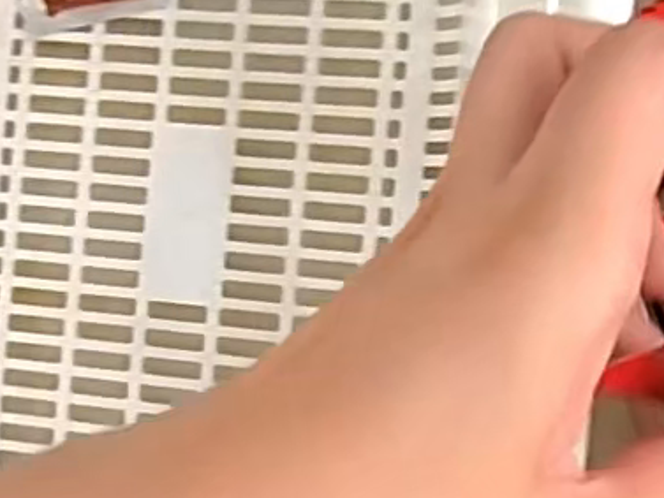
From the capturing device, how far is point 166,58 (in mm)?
476

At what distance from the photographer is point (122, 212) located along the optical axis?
1.562 ft

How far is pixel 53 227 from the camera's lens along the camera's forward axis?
0.48 meters

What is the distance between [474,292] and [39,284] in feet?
1.19

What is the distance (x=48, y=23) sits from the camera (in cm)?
48.3

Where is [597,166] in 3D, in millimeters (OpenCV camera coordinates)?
(41, -13, 161)

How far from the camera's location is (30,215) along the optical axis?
1.577ft

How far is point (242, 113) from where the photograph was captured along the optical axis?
1.554ft

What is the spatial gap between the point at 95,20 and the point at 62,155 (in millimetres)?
66

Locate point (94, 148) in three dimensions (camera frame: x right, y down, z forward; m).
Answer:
(-0.113, -0.048, 0.478)

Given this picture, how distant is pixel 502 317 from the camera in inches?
5.98

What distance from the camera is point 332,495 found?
0.15 m

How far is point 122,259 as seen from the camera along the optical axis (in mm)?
474

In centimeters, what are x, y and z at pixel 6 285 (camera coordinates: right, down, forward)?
(-15.8, 1.8, 48.0)
